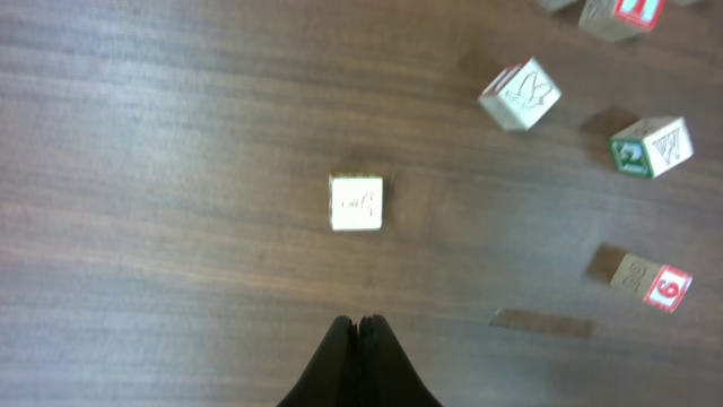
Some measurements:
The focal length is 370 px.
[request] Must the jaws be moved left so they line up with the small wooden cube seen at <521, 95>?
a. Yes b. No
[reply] b
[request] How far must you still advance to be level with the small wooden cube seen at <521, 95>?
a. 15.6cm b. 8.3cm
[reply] a
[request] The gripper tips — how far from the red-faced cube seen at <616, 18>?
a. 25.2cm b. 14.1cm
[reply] a
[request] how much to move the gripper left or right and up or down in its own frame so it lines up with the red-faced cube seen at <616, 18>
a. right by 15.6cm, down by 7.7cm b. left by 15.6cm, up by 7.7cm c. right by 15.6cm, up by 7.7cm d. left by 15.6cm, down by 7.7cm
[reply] c
